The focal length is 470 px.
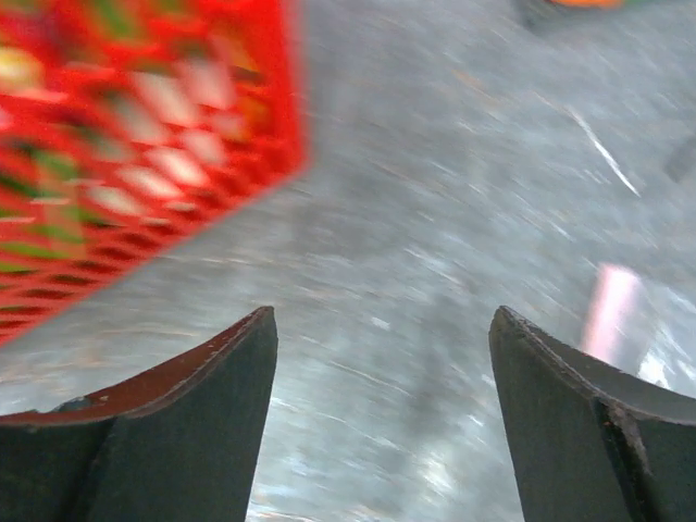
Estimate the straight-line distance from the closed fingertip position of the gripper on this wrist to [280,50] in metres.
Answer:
0.113

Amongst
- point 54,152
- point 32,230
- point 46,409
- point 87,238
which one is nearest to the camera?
point 54,152

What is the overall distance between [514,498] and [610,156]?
224 millimetres

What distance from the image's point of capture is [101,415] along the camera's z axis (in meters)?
0.069

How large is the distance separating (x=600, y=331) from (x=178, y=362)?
0.256 m

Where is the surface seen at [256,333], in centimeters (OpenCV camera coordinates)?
(-2.4, 1.9, 12.7)

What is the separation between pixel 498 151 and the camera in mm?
307

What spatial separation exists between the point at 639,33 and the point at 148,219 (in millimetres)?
351

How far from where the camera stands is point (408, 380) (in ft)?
0.911

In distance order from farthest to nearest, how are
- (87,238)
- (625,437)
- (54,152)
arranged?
(87,238), (54,152), (625,437)

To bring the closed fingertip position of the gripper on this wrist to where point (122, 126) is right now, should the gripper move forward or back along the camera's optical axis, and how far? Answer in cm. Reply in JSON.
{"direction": "forward", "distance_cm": 2.8}

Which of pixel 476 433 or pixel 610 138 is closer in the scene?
pixel 476 433

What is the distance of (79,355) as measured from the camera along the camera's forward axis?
11.82 inches

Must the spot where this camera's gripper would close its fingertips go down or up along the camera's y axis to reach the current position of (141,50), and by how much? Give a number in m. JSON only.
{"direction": "up", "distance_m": 0.082}

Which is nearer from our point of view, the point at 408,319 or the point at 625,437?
the point at 625,437

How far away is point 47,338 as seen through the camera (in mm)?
305

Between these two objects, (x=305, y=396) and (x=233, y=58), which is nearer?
(x=233, y=58)

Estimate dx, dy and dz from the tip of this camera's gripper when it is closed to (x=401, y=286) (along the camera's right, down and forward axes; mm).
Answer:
(23, -1, 143)

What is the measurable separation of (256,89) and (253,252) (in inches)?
5.01

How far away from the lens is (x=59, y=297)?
11.02 inches

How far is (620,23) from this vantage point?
12.70 inches

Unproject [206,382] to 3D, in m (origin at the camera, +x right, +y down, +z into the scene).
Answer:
(-0.027, 0.024, 0.094)

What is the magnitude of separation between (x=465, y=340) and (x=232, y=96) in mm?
186

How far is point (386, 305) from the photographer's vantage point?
29.0cm

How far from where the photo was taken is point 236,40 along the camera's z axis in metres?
0.168

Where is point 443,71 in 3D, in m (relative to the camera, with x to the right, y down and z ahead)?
(0.067, -0.134, 0.326)

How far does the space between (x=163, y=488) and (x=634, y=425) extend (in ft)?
0.235
